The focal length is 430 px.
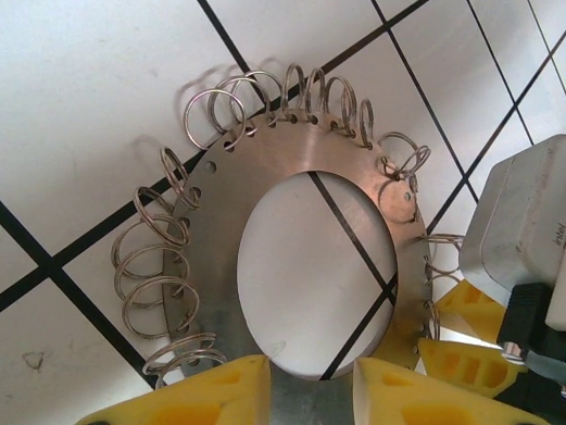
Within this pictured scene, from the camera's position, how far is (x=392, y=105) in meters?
0.225

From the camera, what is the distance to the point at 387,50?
0.229m

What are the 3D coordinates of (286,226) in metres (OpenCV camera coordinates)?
(0.001, 0.006, 0.174)

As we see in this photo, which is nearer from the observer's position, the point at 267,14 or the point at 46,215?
the point at 46,215

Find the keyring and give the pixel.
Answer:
(287, 164)

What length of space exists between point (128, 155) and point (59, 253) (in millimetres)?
37

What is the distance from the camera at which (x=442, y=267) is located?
9.09 inches

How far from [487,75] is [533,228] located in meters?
0.236

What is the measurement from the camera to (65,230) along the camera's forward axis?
0.128 meters

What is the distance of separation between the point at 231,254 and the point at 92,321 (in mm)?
50

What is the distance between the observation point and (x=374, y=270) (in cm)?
20.0

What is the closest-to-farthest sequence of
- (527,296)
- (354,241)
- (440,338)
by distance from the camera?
(527,296)
(354,241)
(440,338)

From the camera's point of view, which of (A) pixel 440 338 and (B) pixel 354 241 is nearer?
(B) pixel 354 241

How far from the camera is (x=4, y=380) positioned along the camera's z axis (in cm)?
11.5

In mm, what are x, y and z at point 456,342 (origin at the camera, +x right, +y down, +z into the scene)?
(74, 55, 177)

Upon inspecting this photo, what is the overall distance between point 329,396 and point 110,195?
0.377 feet

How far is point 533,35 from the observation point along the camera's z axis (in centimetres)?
34.8

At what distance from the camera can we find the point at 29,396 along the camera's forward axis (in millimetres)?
117
